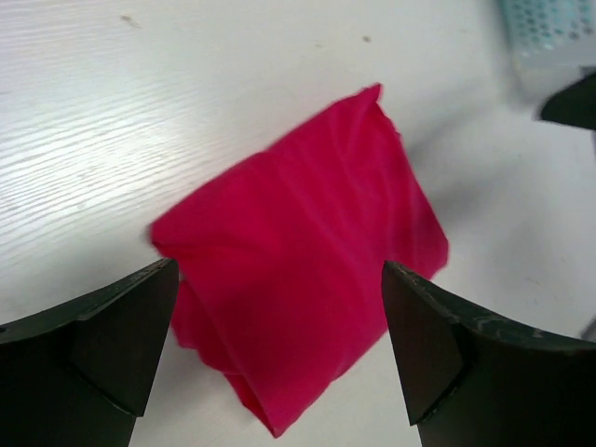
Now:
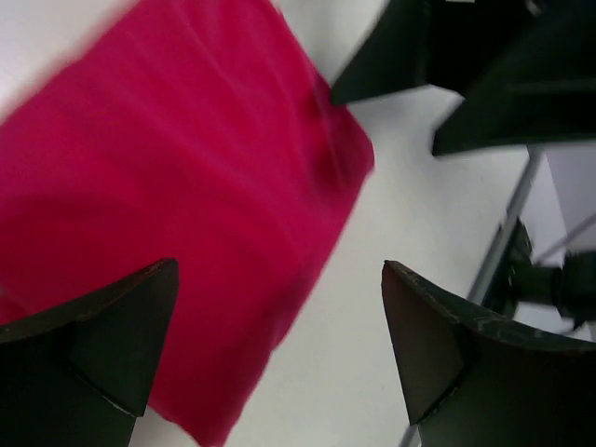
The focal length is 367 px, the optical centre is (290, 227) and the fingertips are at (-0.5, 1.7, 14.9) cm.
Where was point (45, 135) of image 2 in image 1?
[231, 195]
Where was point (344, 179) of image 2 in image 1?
[419, 267]
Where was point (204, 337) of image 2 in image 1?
[283, 355]
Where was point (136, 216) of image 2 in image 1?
[265, 258]
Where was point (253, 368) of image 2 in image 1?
[315, 388]
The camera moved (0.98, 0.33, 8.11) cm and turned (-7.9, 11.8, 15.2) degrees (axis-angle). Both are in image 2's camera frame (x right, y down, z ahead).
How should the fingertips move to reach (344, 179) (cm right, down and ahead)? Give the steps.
Same point in image 1: (419, 267)
Lens distortion: small
Corrected for the turn = (419, 267) rotated by (7.9, -11.8, -15.2) degrees = (339, 192)
Disparity in y = 192 - 179 = 13 px
Pixels from centre = 192 - 227 = -35 px
Depth = (focal length * move down - pixels from centre * move ahead) / disparity = (367 * 0.33 - (-35) * 8.11) / 13 = (121.11 - (-283.85)) / 13 = 404.96 / 13 = 31.2 cm
Right of the camera = (x - centre x) * depth / focal length = (344 - 290) * 31.2 / 367 = 4.6 cm
Down from the camera = (y - centre y) * depth / focal length = (179 - 227) * 31.2 / 367 = -4.1 cm
Offset = (right, down, depth) - fingertips = (4.6, -4.1, 31.2) - (-0.5, 1.7, 14.9) = (5.1, -5.8, 16.3) cm
Would the fingertips close on that exact spot? no
